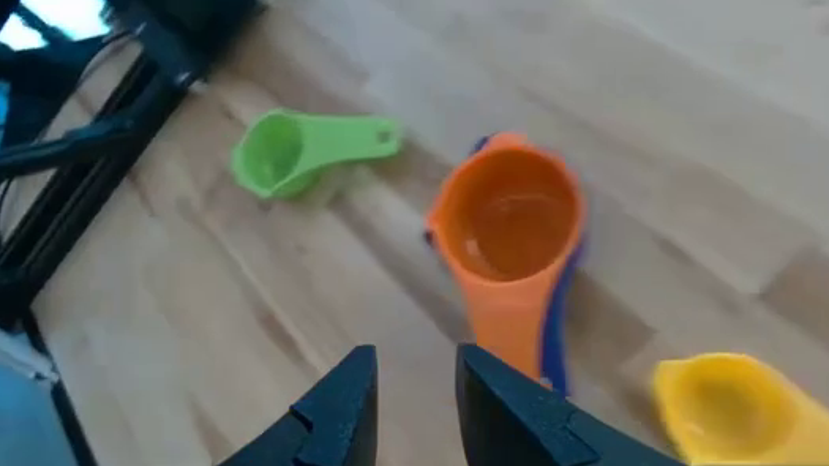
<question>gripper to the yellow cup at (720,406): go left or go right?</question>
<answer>right</answer>
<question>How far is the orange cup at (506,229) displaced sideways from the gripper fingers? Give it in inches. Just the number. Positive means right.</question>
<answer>3</answer>
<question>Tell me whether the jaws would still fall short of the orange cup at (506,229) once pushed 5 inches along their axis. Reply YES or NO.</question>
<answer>YES.</answer>
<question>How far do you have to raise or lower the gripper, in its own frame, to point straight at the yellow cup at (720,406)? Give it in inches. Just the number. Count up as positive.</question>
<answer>-4</answer>
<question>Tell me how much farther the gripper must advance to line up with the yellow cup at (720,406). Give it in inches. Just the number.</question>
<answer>5</answer>
